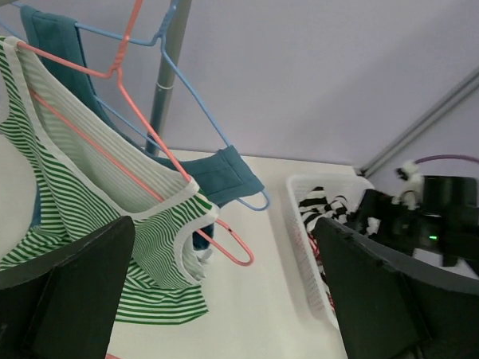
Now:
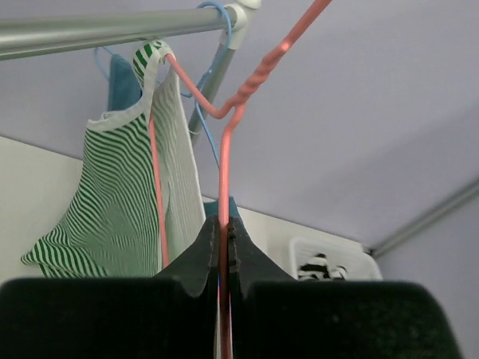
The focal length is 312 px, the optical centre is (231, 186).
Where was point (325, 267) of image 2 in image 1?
[324, 199]
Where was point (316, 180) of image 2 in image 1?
[303, 111]
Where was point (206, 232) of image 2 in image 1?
on the gripper
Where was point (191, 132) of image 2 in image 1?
[161, 88]
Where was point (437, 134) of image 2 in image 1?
[428, 39]
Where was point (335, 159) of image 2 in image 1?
[321, 85]
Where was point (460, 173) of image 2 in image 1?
[451, 77]
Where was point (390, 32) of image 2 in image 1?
out of view
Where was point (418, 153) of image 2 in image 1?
[408, 63]
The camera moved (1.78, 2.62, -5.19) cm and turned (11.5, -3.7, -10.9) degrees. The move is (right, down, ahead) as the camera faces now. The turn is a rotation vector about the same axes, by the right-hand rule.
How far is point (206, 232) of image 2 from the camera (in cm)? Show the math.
Same point in image 1: it moves with the camera, so can't triangulate
Depth by eye ≈ 12.3 cm
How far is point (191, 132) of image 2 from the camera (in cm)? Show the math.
Same point in image 1: (161, 88)
Lens distortion: small
With the camera's turn undone = (161, 88) rotated by (-11.5, 3.7, 10.9) degrees = (197, 145)
Shift in y = 145 − 132 = 13 px
Pixels from centre = 145 − 186 = -41 px
Depth = (focal length × move down − pixels from centre × move ahead) ÷ shift = (312 × 2.62 − (-41) × (-5.19)) ÷ 13 = (817.44 − 212.79) ÷ 13 = 604.65 ÷ 13 = 46.5 cm
